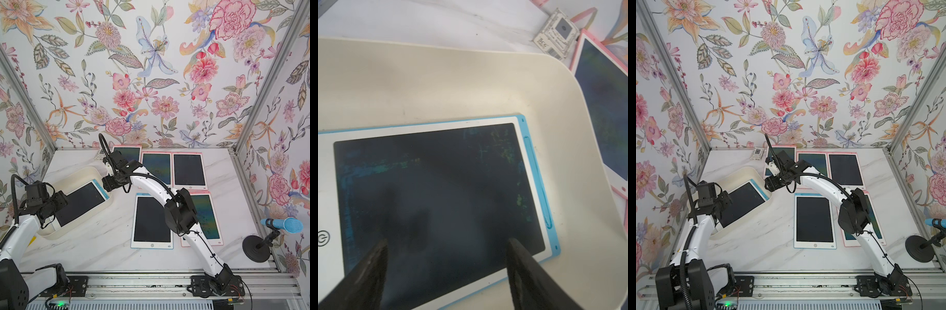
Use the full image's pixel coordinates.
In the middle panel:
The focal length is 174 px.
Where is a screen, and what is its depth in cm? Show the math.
Position in the image: (436, 188)
Endpoints: (340, 228), (534, 208)
Span in pixels = sqrt((534 - 340)**2 + (228 - 208)**2) = 195 px
Real span ~ 22.6 cm
Depth = focal length * real span / span in pixels = 174 * 22.6 / 195 = 20.2 cm
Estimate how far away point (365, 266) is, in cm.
7.3
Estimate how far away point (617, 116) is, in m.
0.344
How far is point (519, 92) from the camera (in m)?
0.252
